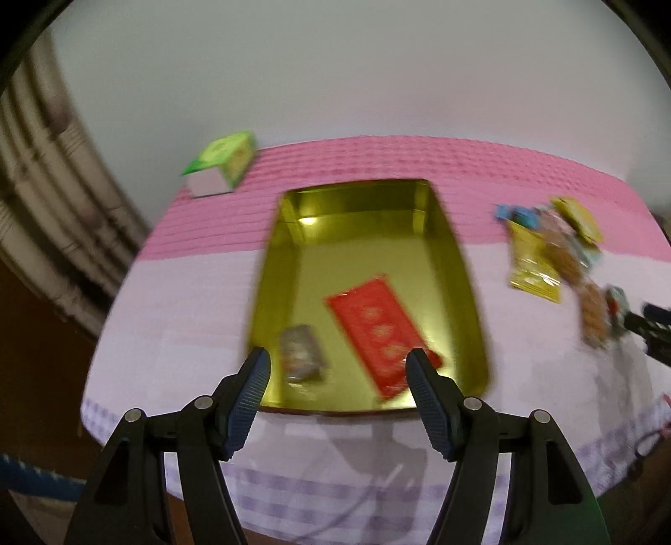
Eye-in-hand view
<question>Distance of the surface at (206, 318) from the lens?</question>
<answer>26 cm</answer>
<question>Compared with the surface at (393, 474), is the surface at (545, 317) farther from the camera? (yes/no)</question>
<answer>yes</answer>
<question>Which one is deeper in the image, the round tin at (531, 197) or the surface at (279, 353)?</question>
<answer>not found</answer>
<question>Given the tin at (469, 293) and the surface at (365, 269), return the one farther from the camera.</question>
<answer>the surface at (365, 269)</answer>
